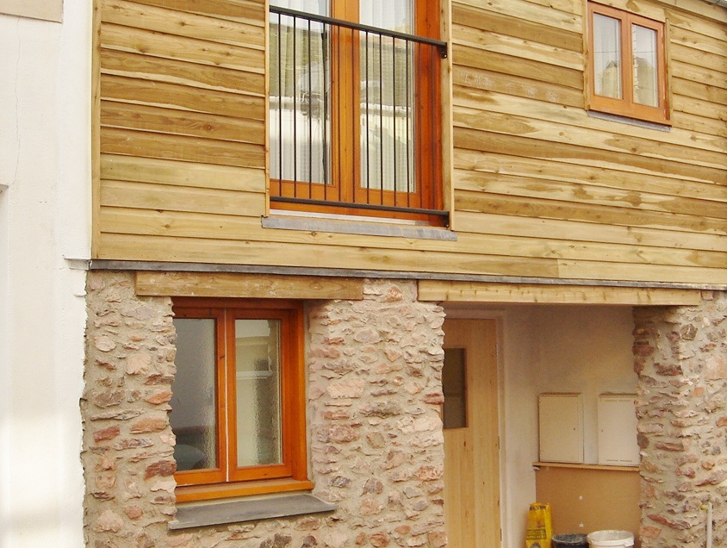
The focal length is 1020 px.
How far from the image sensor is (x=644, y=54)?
343 inches

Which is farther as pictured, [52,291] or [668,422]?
[668,422]

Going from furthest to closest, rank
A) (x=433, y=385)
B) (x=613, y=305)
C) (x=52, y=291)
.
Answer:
(x=613, y=305) → (x=433, y=385) → (x=52, y=291)

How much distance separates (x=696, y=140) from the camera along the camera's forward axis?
8920 mm

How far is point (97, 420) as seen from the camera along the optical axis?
5.59 metres

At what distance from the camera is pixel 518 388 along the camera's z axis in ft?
32.0

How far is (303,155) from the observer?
22.3 feet

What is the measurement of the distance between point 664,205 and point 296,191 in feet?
11.7

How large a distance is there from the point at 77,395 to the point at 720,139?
625 cm

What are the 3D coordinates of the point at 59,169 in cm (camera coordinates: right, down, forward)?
(-165, -57, 559)

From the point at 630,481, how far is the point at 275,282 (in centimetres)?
453

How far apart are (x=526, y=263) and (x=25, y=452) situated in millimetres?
3819

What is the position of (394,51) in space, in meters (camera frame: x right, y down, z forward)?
(0.22, -1.56, 7.18)

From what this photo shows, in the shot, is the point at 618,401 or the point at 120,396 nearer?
the point at 120,396

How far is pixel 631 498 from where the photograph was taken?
361 inches

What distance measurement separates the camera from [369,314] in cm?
666

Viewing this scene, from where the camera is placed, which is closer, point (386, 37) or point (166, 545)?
point (166, 545)

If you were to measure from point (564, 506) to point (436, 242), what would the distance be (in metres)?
3.72

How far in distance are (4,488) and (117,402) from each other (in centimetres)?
72

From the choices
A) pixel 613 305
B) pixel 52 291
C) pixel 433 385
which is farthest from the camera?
pixel 613 305

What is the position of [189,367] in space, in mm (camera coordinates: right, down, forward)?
(-1069, 576, 6338)

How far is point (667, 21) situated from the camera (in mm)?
8800

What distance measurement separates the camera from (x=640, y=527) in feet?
29.3
